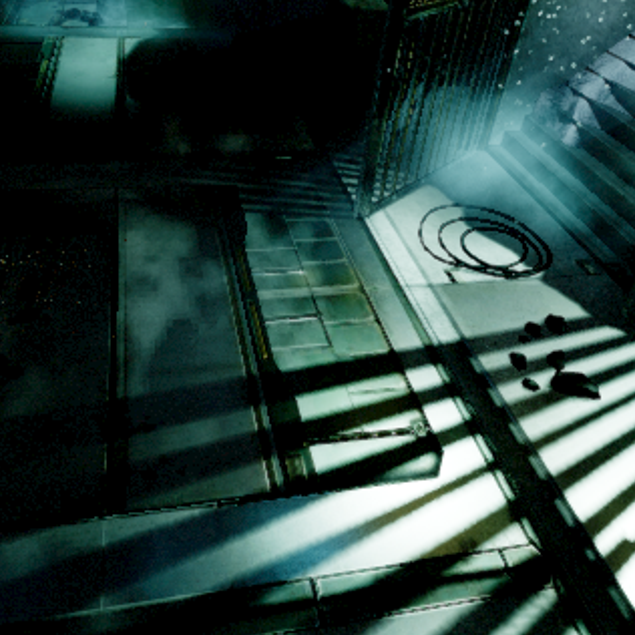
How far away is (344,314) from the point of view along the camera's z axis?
3.90 meters

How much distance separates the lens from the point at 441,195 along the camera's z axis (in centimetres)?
513

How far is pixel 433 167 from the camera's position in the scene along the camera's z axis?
518cm

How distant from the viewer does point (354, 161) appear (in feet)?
17.7

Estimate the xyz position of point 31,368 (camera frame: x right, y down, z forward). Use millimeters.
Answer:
(-1468, 244, 3262)

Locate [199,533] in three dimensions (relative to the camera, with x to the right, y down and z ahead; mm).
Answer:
(-492, 858, 2768)

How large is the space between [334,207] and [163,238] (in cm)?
133

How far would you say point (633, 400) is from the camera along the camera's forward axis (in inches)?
144

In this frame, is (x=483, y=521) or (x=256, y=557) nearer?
(x=256, y=557)

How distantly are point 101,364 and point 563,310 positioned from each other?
281 cm

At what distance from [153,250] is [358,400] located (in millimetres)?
1694

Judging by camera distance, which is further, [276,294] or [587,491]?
[276,294]

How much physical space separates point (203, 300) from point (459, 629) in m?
2.10

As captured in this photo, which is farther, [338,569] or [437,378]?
[437,378]

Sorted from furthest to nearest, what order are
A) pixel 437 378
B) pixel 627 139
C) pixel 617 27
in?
1. pixel 617 27
2. pixel 627 139
3. pixel 437 378

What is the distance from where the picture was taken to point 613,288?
14.6ft

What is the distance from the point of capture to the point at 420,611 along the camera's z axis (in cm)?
267

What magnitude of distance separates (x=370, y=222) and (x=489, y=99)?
170cm

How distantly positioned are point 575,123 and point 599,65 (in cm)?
66

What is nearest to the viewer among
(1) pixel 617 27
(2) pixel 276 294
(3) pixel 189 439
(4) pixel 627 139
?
(3) pixel 189 439

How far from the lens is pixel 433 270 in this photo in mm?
4346

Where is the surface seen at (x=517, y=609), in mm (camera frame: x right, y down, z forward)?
(753, 1090, 2731)

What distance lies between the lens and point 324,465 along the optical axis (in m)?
3.10
